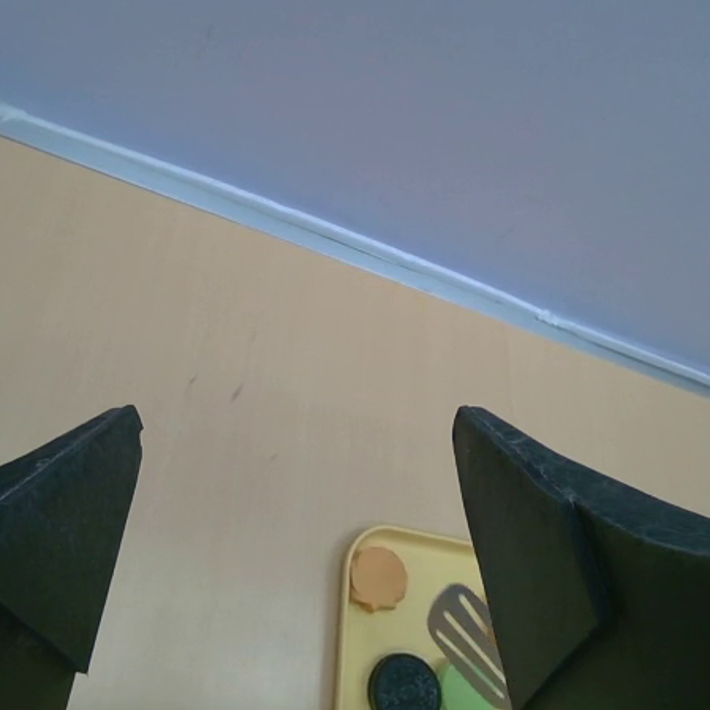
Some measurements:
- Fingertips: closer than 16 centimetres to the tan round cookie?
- no
